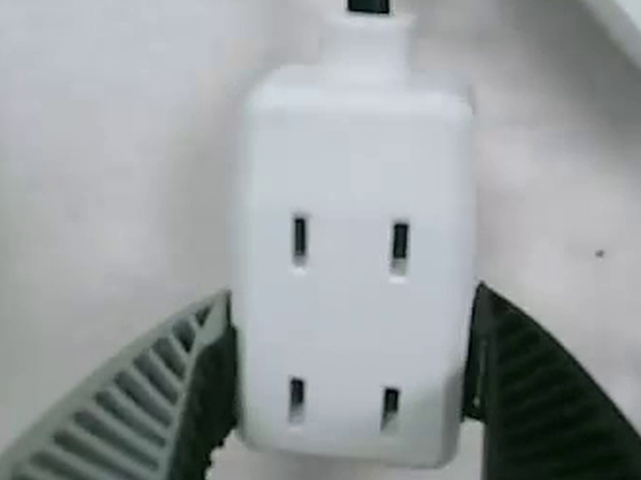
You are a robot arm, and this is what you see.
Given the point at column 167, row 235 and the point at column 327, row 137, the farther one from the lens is the point at column 167, row 235.
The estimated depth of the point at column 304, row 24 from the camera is 13.8 centimetres.
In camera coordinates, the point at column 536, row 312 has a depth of 14.5 centimetres.
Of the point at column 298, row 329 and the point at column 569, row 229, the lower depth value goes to the point at column 298, row 329.
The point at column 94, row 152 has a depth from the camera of 15.3 centimetres.
